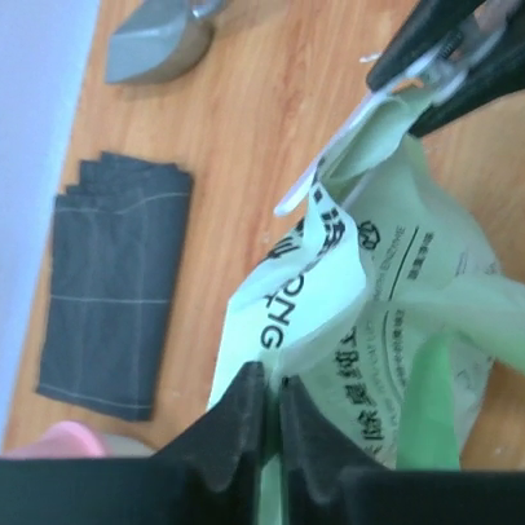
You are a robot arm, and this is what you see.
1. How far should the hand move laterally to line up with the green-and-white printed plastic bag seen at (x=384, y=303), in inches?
1.6 in right
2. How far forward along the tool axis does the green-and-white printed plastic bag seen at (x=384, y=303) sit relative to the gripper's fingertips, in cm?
Approx. 4.7 cm
